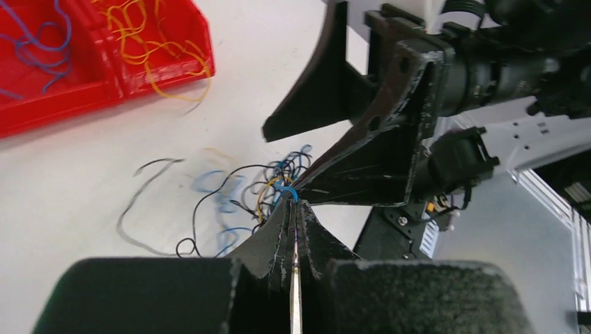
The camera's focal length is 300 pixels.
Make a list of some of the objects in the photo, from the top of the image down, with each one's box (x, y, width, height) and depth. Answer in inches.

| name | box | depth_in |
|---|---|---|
| red plastic bin | [0, 0, 215, 137] | 12.9 |
| yellow wire | [100, 0, 111, 102] | 15.4 |

